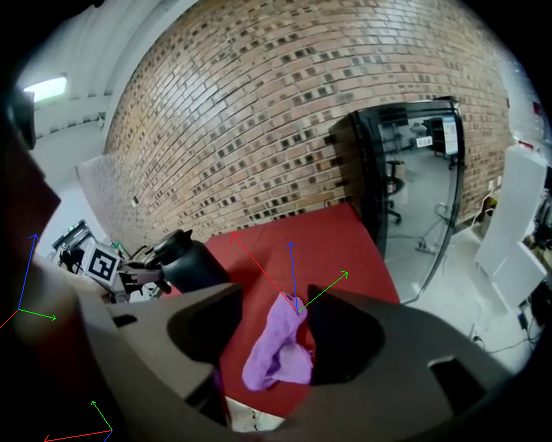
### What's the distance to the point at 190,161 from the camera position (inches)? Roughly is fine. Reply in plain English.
In this image, the depth of the point at 190,161 is roughly 31 inches.

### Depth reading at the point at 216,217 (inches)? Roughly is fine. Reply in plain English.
The distance from the camera to the point at 216,217 is 40 inches.

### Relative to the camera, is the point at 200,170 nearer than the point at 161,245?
no

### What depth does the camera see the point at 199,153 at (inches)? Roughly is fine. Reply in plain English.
In this image, the depth of the point at 199,153 is roughly 30 inches.

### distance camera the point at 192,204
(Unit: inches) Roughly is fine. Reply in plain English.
The point at 192,204 sits 39 inches from the camera.

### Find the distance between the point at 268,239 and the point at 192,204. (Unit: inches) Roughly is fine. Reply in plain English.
The point at 268,239 and the point at 192,204 sit about 34 inches from each other.

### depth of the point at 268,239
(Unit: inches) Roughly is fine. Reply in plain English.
The distance from the camera to the point at 268,239 is 20 inches.

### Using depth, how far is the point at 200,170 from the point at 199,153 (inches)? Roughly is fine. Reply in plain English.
The segment joining the point at 200,170 and the point at 199,153 has a length of 4 inches.

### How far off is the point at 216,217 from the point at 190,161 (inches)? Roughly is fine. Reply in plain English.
The segment joining the point at 190,161 and the point at 216,217 has a length of 19 inches.

